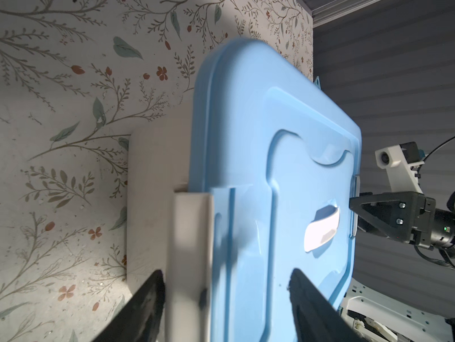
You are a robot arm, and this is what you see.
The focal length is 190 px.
For the TCP to aim directly at the lid at 276,141, the required in-plane correction is 0.032 m right and 0.050 m up.
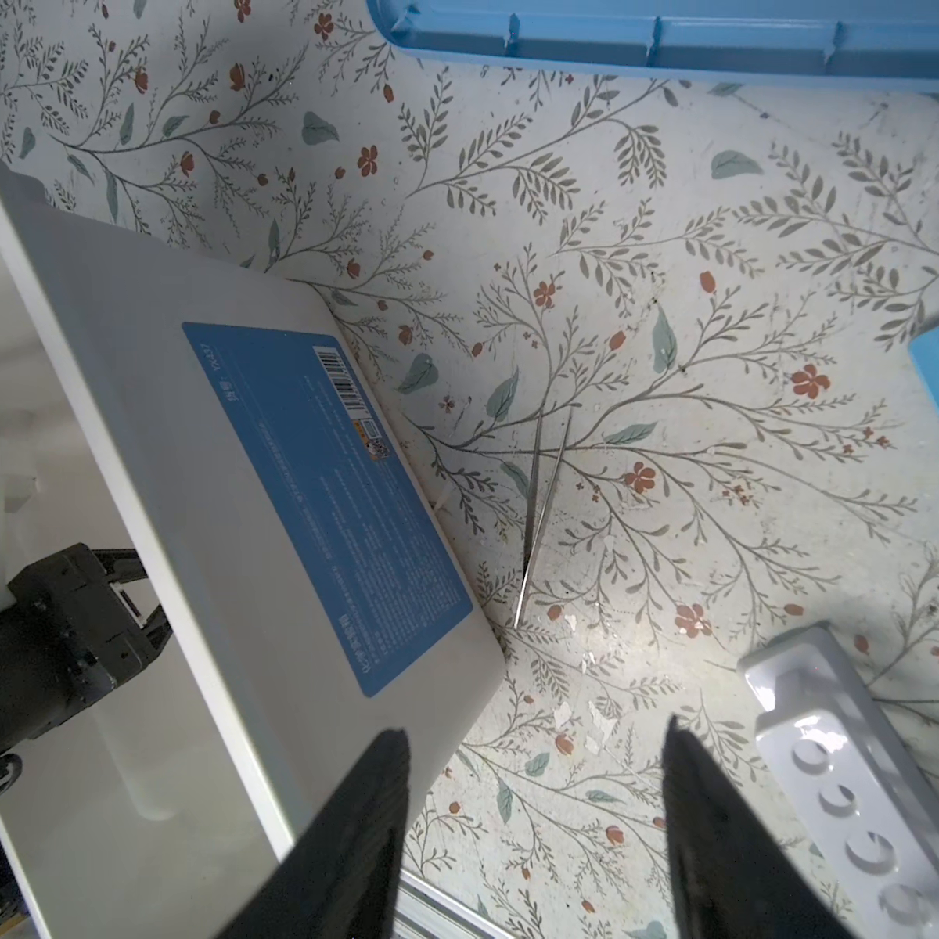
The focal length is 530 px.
For the TCP to aim directly at the white bin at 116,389, the required in-plane correction is 0.145 m left and 0.024 m up.
